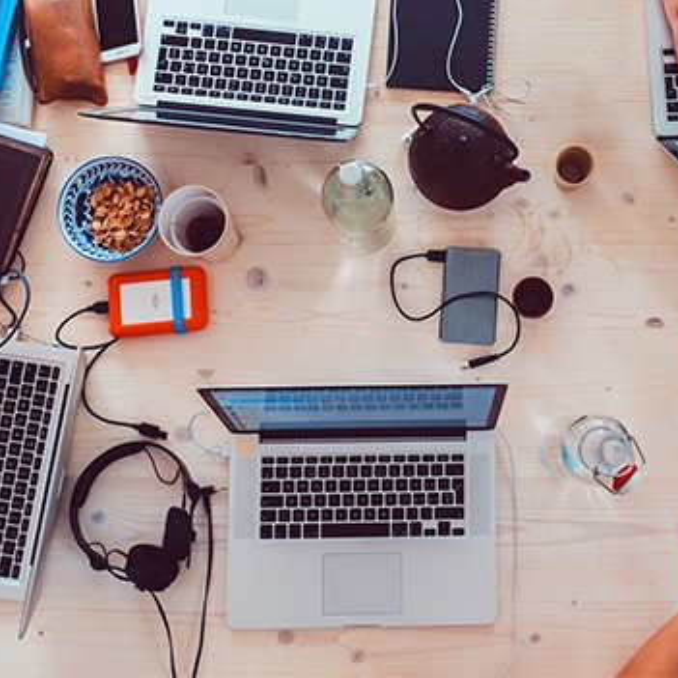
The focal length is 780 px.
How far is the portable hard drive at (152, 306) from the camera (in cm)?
109.0
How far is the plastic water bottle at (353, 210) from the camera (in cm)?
106.5
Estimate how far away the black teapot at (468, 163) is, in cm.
100.0
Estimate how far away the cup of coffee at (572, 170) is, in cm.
113.2
